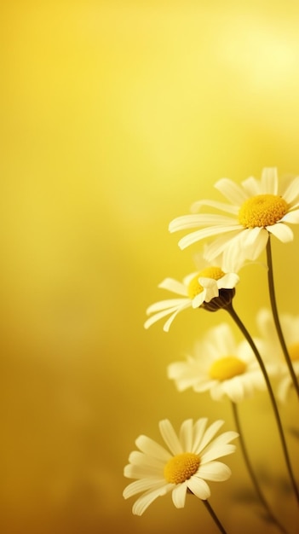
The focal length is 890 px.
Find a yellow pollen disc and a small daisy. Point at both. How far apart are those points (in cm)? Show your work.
Yellow pollen disc: pixel (262, 211), depth ≈ 30.1 cm
Small daisy: pixel (178, 463), depth ≈ 30.5 cm
Difference across the image ≈ 9.0 cm
Depth difference = 30.5 - 30.1 = 0.4 cm
Total distance = √(difference across the image² + depth difference²) = √(9.0² + 0.4²) = 9.0 cm
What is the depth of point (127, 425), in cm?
41.5
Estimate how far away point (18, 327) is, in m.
0.439
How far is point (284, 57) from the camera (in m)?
0.455
